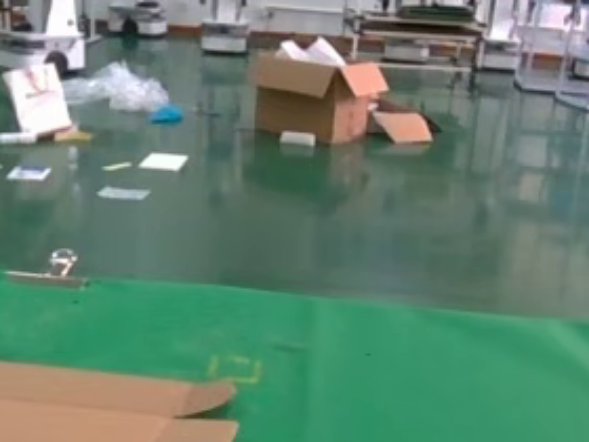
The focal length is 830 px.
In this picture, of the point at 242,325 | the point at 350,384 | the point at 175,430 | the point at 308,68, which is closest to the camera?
the point at 175,430

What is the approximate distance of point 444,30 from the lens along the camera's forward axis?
550.5 centimetres

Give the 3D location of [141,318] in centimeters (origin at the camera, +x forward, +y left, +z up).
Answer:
(69.2, 13.0, -8.3)

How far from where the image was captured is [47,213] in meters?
3.10

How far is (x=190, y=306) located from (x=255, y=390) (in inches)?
6.06

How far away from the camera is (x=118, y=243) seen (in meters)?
2.89

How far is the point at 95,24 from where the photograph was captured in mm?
6083

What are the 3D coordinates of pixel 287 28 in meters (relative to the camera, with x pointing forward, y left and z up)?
(6.097, 0.059, 1.371)

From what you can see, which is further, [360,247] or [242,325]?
[360,247]

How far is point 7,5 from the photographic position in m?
5.16

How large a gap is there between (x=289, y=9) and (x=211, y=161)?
2.60 m

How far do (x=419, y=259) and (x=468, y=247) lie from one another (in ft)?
0.77

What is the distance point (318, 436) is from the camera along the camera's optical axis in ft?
1.76

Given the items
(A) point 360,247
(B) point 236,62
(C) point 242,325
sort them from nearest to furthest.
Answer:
1. (C) point 242,325
2. (A) point 360,247
3. (B) point 236,62

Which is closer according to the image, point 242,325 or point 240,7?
point 242,325

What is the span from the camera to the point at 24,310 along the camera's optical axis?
68.9cm

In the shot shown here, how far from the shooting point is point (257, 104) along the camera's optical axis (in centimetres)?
437.8

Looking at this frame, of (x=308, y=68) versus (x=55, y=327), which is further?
(x=308, y=68)

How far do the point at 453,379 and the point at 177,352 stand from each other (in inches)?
8.42

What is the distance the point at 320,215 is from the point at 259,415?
2.73m

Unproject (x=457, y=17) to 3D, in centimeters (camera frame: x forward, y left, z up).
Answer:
(554.0, -105.4, 130.8)

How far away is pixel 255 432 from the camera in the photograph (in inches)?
21.12

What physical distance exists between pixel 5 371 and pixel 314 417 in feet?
0.74
